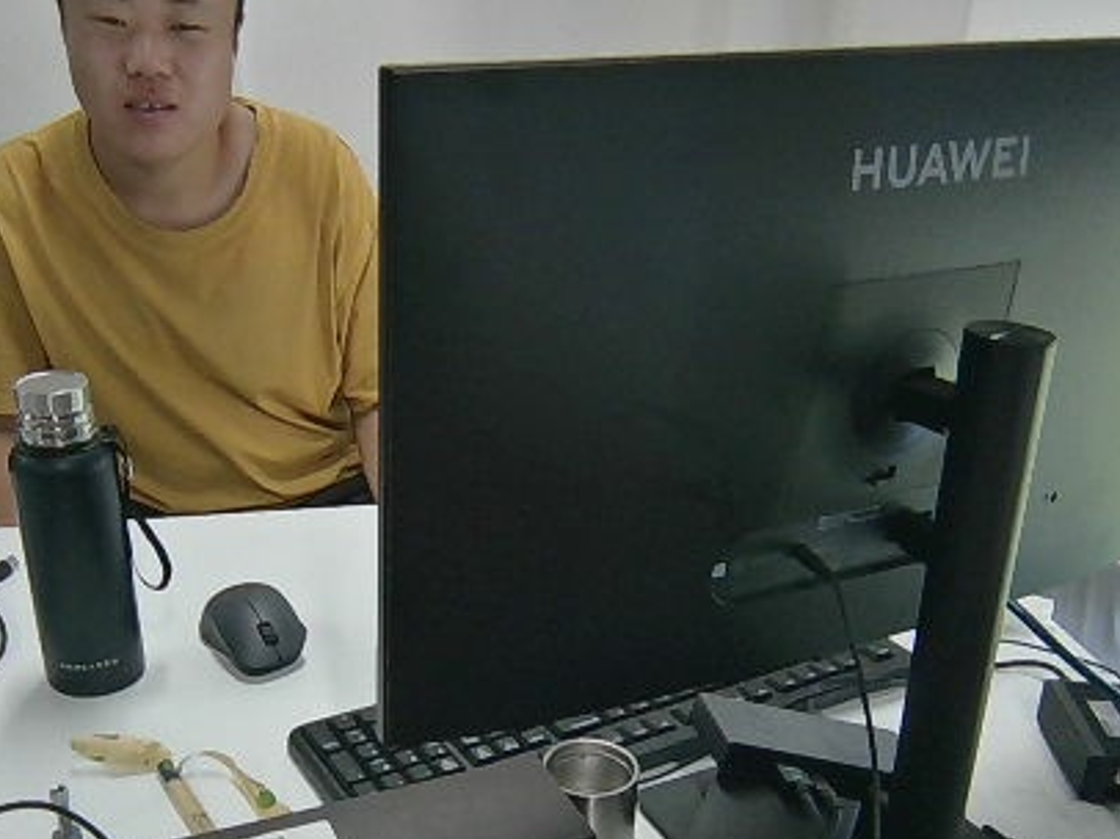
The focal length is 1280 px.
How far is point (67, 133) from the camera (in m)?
1.369
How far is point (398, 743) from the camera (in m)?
0.626
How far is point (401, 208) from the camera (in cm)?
49.2
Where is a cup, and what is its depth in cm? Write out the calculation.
Pixel: (594, 771)
Opposite edges: (577, 739), (633, 837)
Apparent size = √((633 − 577)² + (837 − 739)²) = 113 px
Actual size ≈ 6.6 cm
Distance from the camera = focal length × actual size ÷ apparent size = 1280 × 6.6 ÷ 113 = 74.8 cm
